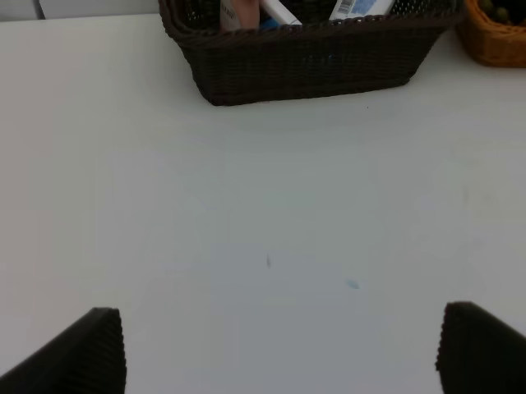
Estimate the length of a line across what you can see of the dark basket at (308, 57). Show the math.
Physical size ≈ 24.1 cm
Opposite edges: (182, 52), (427, 52)
Apparent size = 427 − 182 = 245 px
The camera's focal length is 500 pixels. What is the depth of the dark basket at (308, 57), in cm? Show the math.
Distance = focal length × physical size / apparent size = 500 × 24.1 / 245 = 49.2 cm
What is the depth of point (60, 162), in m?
0.474
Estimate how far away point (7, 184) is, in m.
0.458
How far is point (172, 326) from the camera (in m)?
0.379
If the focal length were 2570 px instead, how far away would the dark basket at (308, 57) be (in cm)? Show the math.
Distance = focal length × physical size / apparent size = 2570 × 24.1 / 245 = 252.8 cm
